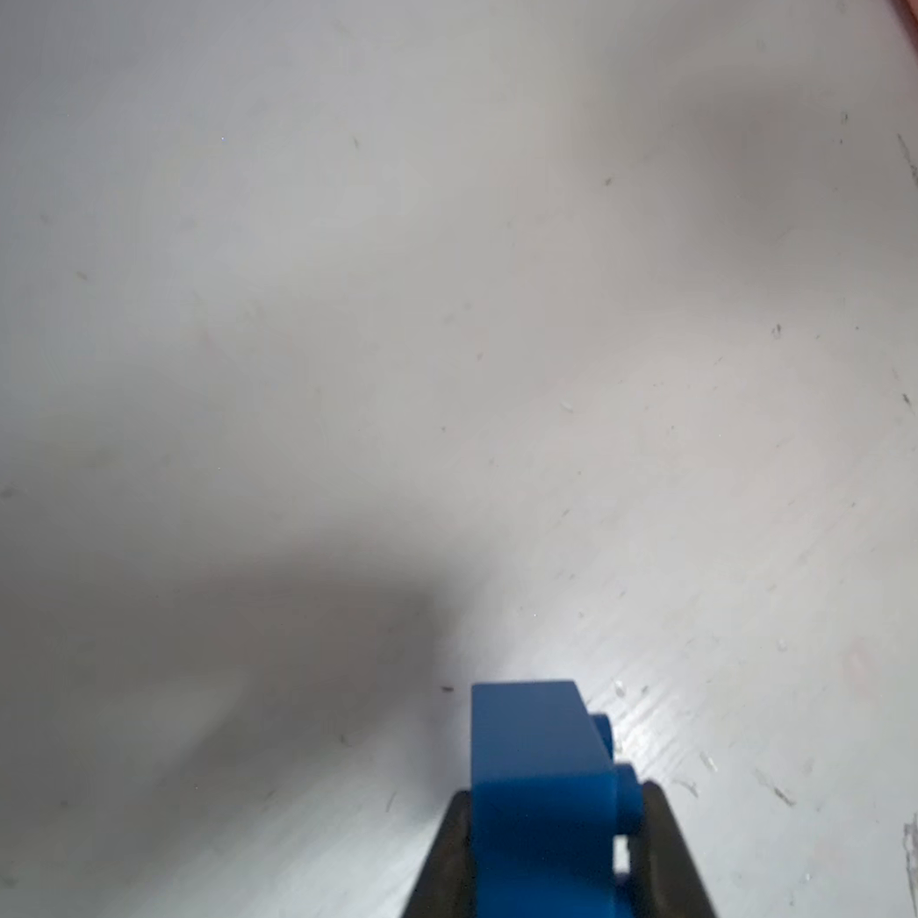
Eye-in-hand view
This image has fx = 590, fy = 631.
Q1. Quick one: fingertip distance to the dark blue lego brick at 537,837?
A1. 16 mm in a straight line.

